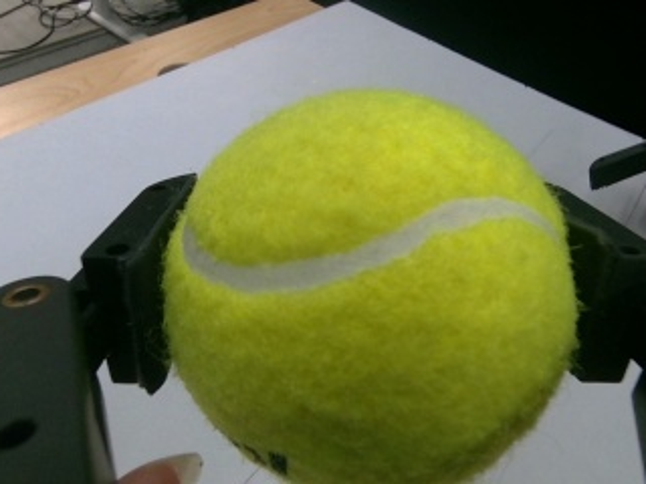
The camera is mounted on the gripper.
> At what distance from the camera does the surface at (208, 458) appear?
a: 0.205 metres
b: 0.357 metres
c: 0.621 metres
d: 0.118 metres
a
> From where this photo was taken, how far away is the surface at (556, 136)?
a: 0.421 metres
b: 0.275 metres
a
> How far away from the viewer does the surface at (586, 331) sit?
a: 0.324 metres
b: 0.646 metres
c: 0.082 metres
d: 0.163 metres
c
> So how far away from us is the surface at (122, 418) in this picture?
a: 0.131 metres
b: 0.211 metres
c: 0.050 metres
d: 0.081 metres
b
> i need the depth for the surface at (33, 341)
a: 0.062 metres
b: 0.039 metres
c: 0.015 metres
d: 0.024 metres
a
